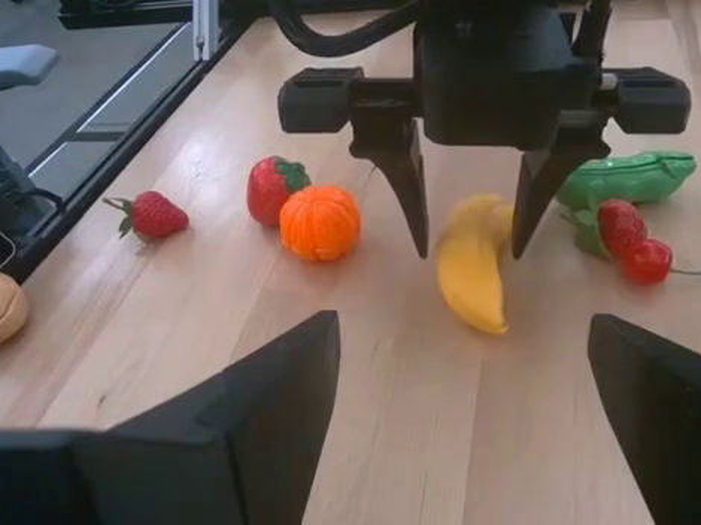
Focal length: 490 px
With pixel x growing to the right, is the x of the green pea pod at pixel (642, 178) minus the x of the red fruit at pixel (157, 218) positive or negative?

positive

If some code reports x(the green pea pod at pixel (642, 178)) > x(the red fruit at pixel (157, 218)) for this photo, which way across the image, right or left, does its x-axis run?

right

